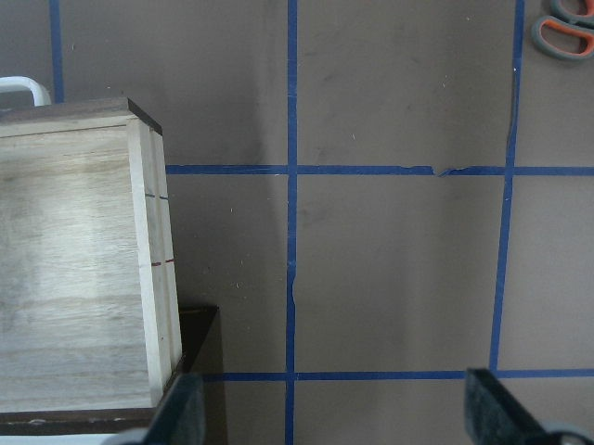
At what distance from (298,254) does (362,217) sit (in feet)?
0.27

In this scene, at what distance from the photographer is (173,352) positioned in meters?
0.34

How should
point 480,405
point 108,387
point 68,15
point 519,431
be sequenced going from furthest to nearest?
point 68,15, point 108,387, point 480,405, point 519,431

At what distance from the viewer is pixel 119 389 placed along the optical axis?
359mm

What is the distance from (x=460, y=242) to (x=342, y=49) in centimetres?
24.6

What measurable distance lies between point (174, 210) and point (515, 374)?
0.44 meters

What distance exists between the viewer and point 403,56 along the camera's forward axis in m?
0.45

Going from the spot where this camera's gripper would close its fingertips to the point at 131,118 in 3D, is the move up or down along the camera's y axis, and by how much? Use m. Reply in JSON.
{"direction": "up", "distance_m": 0.135}

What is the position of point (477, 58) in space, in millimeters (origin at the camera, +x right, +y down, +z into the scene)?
(189, -175, 454)

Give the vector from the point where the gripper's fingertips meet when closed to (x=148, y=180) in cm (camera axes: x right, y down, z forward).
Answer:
(-12.5, -9.1, 16.6)

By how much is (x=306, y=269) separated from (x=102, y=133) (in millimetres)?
251

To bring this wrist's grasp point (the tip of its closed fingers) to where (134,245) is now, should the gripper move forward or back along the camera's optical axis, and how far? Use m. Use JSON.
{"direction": "forward", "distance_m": 0.200}

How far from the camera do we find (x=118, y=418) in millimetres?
280

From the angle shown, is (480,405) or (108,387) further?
(108,387)

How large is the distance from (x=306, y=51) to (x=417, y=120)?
13.8 cm

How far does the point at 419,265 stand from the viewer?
48.6 cm

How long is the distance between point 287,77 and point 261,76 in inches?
1.07

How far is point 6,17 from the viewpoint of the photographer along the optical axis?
1.430 ft

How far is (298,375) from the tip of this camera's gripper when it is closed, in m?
0.36

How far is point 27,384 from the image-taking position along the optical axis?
35.7 cm

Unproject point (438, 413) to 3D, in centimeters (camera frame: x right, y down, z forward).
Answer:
(16.7, 22.6, 51.3)

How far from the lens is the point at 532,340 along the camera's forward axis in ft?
1.65

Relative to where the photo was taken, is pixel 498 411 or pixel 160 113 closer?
pixel 498 411

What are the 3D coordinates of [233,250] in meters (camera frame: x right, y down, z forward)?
(-0.072, 0.030, 0.478)

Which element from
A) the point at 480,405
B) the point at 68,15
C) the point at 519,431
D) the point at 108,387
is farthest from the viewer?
the point at 68,15

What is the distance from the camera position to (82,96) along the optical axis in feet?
1.48

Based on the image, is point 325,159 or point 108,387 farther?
point 325,159
